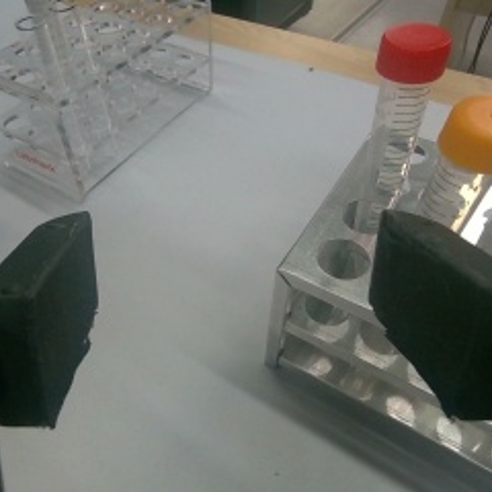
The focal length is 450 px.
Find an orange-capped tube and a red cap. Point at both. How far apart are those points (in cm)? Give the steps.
Orange-capped tube: at (488, 130), depth ≈ 11.4 cm
Red cap: at (415, 44), depth ≈ 13.6 cm
Difference in the image plane ≈ 3.3 cm
Depth difference = 13.6 - 11.4 = 2.2 cm
Total distance = sqrt(difference in the image plane^2 + depth difference^2) = sqrt(3.3^2 + 2.2^2) = 4.0 cm
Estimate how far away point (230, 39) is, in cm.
47.9
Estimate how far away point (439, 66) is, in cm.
13.8
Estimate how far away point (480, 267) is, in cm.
7.5
